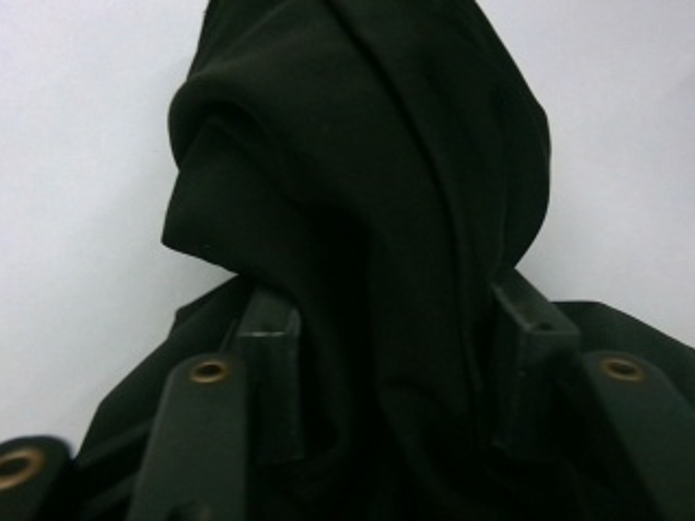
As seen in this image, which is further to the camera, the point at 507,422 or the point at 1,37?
the point at 1,37

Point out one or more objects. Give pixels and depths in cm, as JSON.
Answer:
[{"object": "cloth", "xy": [365, 196], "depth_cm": 8.2}]

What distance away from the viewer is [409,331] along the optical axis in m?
0.08

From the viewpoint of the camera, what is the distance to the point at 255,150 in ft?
0.30

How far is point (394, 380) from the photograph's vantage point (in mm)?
83

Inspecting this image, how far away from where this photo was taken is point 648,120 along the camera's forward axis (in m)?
0.21

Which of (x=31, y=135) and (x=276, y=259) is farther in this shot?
(x=31, y=135)

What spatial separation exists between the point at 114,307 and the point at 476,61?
0.14 metres

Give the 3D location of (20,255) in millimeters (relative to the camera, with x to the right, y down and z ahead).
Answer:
(-117, -2, 167)

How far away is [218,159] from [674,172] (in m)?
0.19

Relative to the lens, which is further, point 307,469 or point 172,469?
point 307,469

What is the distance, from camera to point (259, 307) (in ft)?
0.28

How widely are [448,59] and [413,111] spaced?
14mm

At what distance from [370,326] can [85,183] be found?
151mm

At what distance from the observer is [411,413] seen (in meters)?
0.08

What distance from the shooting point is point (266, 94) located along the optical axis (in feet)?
0.28

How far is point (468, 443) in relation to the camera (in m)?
0.08

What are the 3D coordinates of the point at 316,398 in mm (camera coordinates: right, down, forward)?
(-6, 24, 83)
